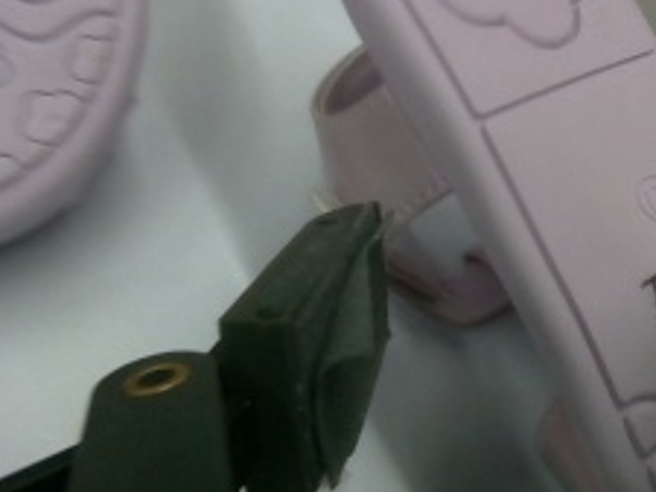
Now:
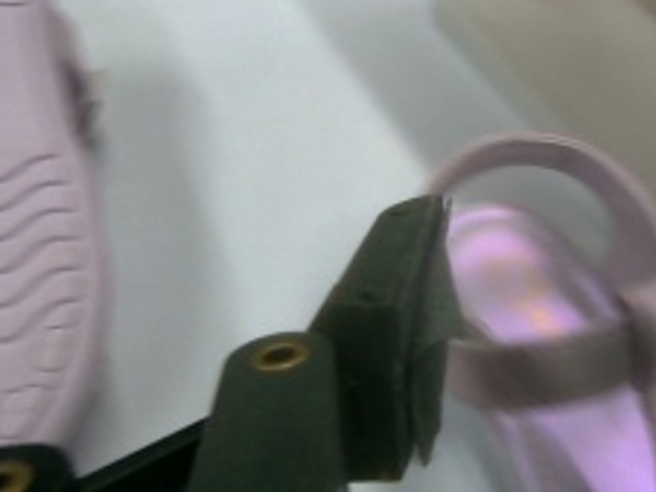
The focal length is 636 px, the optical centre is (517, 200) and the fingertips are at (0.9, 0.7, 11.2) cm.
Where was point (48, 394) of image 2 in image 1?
[81, 106]
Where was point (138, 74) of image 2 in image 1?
out of view
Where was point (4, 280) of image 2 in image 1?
out of view
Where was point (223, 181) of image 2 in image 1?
out of view
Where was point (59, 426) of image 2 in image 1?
[93, 144]
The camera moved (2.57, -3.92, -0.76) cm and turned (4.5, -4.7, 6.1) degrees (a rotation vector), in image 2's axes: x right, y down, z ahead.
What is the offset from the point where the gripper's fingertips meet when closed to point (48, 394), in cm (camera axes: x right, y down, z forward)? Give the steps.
In image 1: (81, 106)
Lens distortion: small
Corrected for the turn = (81, 106) rotated by (-4.5, 4.7, -6.1) degrees = (151, 201)
Shift in y = 201 − 394 = -193 px
Pixels from centre = 201 − 200 = 1 px
Depth = (focal length × move down − pixels from centre × move ahead) / shift = (636 × (-3.92) − 1 × (-0.76)) / (-193) = (-2493.12 − (-0.76)) / (-193) = -2492.36 / (-193) = 12.9 cm
Right of the camera = (x − centre x) × depth / focal length = (48 − 517) × 12.9 / 636 = -9.5 cm
Down from the camera = (y − centre y) × depth / focal length = (394 − 200) × 12.9 / 636 = 3.9 cm
From the fingertips = (right, down, depth) − fingertips = (-9.5, 3.9, 12.9) − (0.9, 0.7, 11.2) = (-10.4, 3.2, 1.7) cm
Between the fingers? no
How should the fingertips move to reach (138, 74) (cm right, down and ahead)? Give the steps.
In image 1: out of view, so can't triangulate
Estimated depth ≈ 23.6 cm
Right of the camera = (x − centre x) × depth / focal length = (138 − 517) × 23.6 / 636 = -14.1 cm
Down from the camera = (y − centre y) × depth / focal length = (74 − 200) × 23.6 / 636 = -4.7 cm
From the fingertips = (right, down, depth) − fingertips = (-14.1, -4.7, 23.6) − (0.9, 0.7, 11.2) = (-15.0, -5.4, 12.4) cm
Between the fingers? no
